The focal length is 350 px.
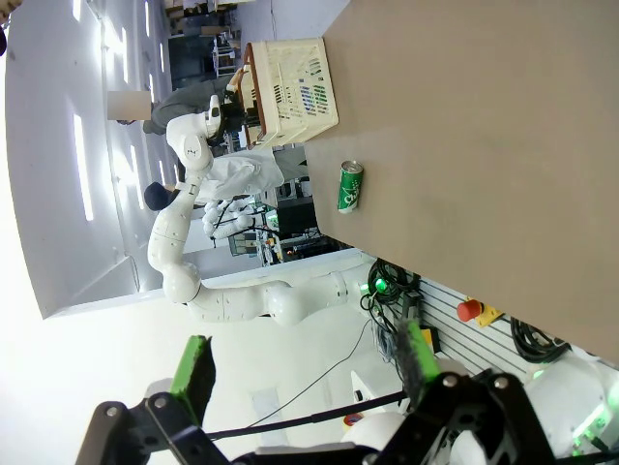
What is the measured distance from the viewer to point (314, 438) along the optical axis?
1691mm

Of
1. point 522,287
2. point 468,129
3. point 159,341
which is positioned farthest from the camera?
point 159,341

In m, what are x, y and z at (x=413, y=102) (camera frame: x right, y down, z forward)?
(0.177, -0.235, 0.553)

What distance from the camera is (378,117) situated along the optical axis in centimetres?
68.6

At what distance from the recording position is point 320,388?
1864 mm

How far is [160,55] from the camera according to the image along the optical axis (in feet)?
16.066

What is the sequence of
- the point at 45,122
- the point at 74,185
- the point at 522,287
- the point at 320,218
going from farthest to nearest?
1. the point at 74,185
2. the point at 45,122
3. the point at 320,218
4. the point at 522,287

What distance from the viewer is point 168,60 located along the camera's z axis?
511.3 cm

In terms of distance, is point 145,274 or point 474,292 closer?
point 474,292

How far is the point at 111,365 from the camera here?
5.557ft

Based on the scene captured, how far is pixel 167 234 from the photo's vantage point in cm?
105.0

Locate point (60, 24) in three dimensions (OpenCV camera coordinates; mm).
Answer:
(-2199, -1894, 2092)

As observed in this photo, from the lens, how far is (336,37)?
77.8 cm

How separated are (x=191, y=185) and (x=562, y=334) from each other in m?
1.051

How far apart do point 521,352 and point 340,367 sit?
1452mm

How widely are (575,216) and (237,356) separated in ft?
5.751

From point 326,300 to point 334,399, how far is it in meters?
1.066

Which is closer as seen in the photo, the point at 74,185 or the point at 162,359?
the point at 162,359

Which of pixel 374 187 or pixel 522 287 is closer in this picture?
pixel 522 287

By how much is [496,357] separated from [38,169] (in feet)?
8.944

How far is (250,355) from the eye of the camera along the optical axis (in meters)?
1.792

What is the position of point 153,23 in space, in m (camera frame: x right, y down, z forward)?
(-2.560, -3.526, 4.573)

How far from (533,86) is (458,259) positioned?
302 millimetres
